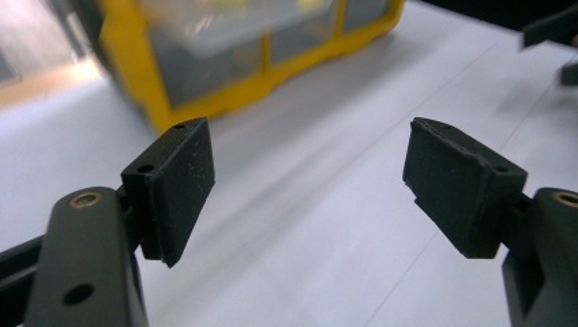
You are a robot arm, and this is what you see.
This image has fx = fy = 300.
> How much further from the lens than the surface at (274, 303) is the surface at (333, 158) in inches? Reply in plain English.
That's about 3.4 inches.
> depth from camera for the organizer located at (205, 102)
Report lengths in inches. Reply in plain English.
That's 11.4 inches.
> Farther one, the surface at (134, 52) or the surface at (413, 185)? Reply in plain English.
The surface at (134, 52), by depth.
